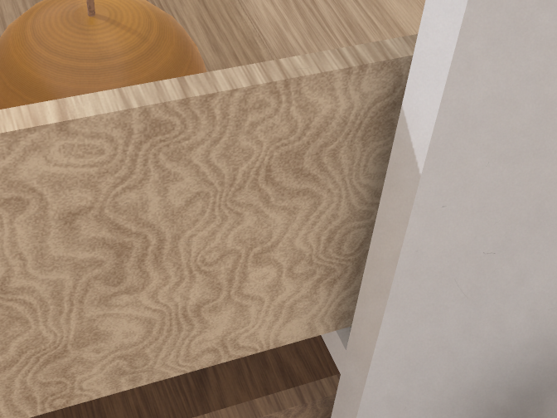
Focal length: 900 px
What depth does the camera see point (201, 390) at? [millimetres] That's 485 millimetres.
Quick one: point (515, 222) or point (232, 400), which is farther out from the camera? Point (232, 400) is deeper.
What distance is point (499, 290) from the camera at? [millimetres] Close to 290 millimetres.
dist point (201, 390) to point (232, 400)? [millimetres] Somewhere around 18 millimetres.
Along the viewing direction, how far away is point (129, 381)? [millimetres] 294 millimetres from the camera.
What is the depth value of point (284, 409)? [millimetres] 348 millimetres from the camera.
